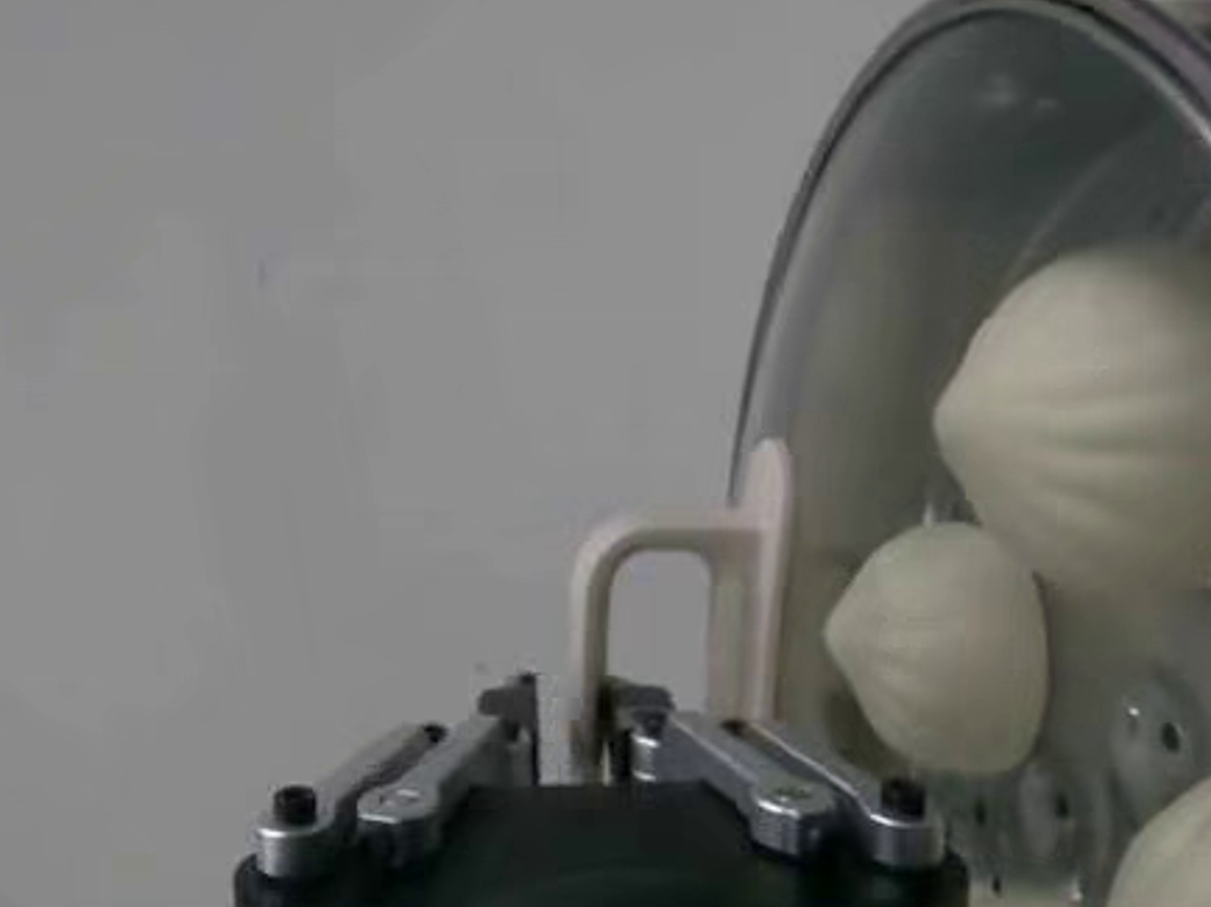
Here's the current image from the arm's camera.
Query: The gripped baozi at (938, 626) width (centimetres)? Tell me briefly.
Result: About 6.0 cm, judging by the image.
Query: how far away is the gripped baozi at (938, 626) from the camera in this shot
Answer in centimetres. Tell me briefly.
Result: 25.7 cm.
